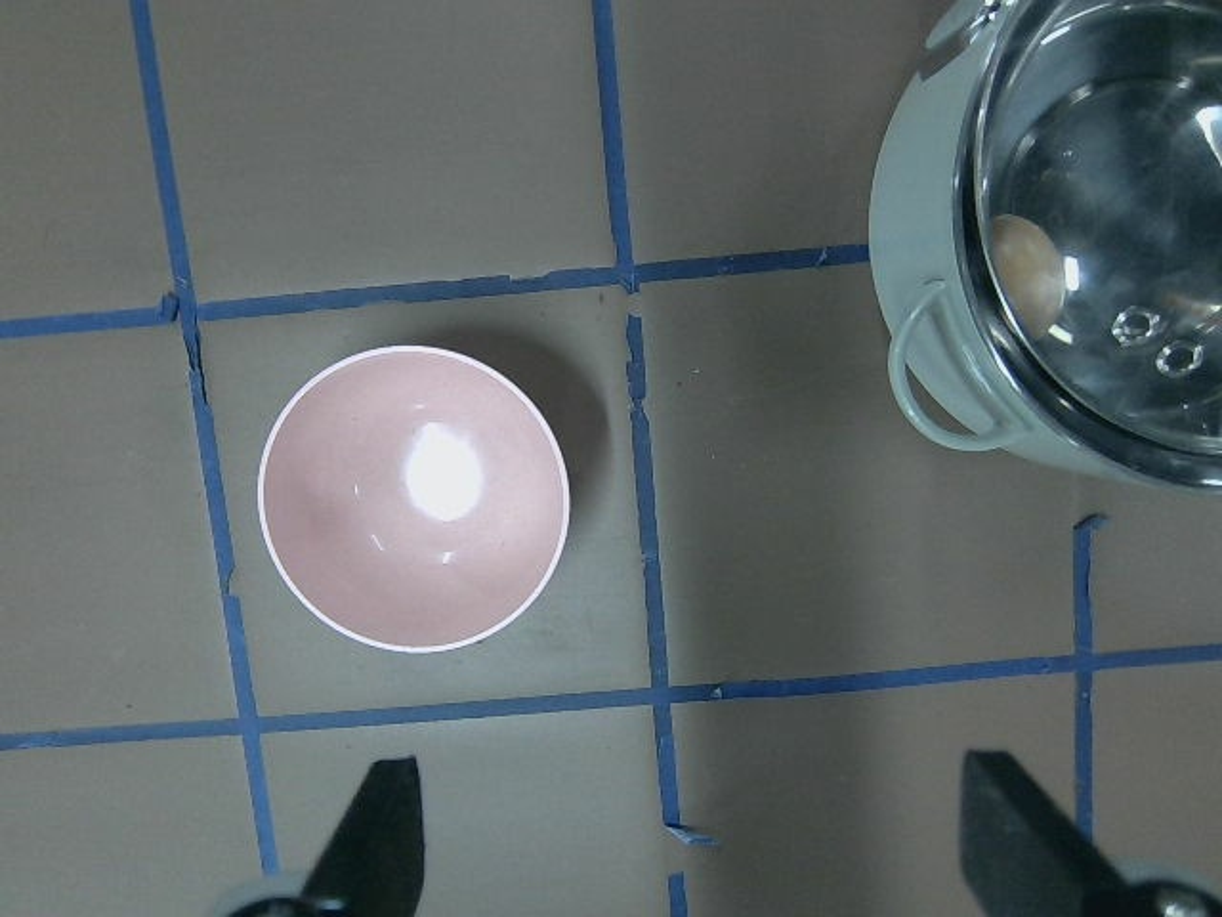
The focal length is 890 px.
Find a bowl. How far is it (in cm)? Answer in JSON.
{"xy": [413, 478], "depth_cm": 48.4}
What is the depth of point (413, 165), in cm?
46.5
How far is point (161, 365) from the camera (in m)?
0.484
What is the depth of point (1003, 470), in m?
0.484
